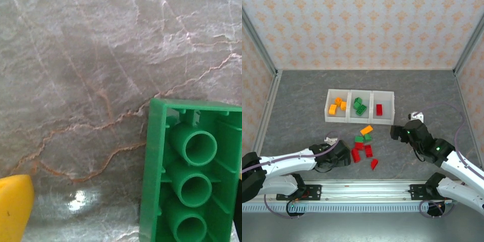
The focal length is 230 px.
To line up with the green plastic brick located at (192,177), the gripper must shift right.
